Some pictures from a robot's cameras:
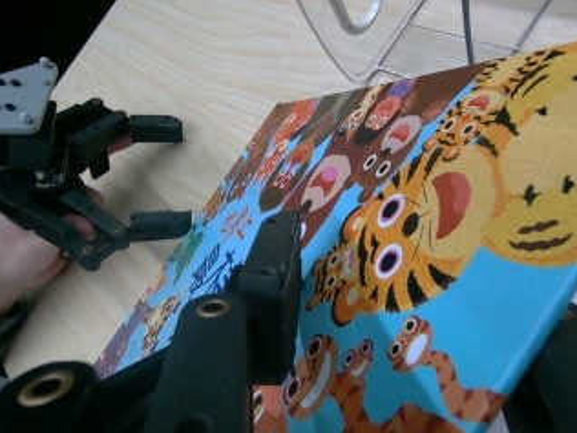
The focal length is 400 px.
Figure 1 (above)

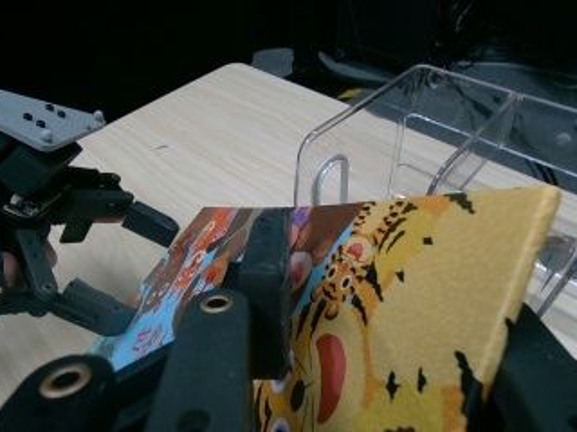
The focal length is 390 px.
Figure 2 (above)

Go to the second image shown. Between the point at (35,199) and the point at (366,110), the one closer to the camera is the point at (35,199).
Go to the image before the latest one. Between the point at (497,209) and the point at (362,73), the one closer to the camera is the point at (497,209).
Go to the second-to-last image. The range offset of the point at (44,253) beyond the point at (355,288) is 21.6 centimetres.
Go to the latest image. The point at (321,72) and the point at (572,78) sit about 107.9 centimetres from each other.
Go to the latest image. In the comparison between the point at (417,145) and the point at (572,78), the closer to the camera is the point at (417,145).
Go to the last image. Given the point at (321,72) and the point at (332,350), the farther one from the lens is the point at (321,72).
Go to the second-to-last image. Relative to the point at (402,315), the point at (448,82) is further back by 3.5 centimetres.
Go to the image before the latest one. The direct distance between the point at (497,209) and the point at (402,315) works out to 2.6 centimetres.
